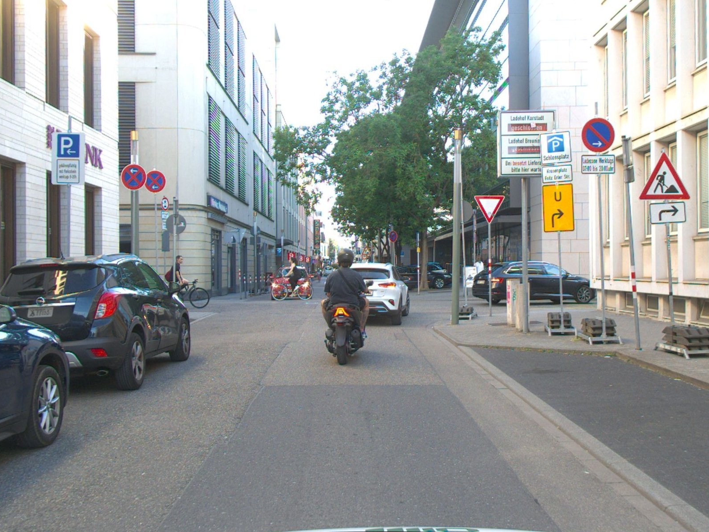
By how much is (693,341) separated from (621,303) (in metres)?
8.27

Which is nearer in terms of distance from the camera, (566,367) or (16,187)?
(566,367)

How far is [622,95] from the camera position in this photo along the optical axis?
18282 mm

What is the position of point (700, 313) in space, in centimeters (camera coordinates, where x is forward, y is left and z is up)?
(1437, -708, -92)

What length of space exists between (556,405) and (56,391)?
16.4 ft

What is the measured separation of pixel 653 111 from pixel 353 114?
998 inches

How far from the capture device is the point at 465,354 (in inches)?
484

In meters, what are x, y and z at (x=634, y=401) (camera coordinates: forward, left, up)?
(7.72, -3.07, -1.41)

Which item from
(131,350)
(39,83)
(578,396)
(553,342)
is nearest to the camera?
(578,396)

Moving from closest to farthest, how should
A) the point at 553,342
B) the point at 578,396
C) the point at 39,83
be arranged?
1. the point at 578,396
2. the point at 553,342
3. the point at 39,83

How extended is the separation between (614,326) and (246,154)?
37.9 meters

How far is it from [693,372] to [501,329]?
6920 mm

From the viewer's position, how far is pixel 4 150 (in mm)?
14694

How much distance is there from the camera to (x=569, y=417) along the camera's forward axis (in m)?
7.13

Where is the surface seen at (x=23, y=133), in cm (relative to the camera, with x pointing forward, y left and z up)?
(1562, 709, 270)

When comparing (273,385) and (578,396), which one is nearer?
(578,396)

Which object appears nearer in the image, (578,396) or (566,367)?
(578,396)

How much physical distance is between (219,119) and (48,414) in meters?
34.3

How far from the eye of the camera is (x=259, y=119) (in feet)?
188

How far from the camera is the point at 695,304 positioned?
14.4 metres

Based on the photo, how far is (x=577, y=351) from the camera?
461 inches

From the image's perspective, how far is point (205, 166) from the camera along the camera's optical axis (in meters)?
34.9

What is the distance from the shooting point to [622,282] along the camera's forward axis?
17.7 metres
